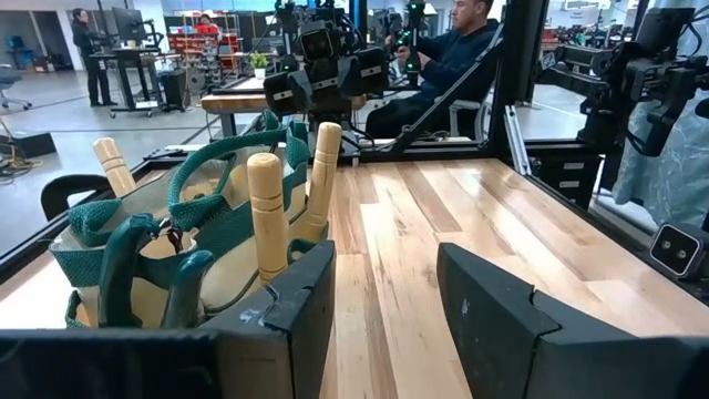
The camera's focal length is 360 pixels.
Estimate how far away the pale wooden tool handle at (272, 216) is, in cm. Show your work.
True size ≈ 1.7 cm
Edges: (253, 219), (285, 215)
Size in pixels = √((285 - 253)² + (219 - 215)²) = 32 px
Depth = focal length · true size / size in pixels = 360 · 1.7 / 32 = 19.1 cm
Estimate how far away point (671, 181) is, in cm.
193.9
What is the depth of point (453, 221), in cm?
52.7
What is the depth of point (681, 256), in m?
0.378
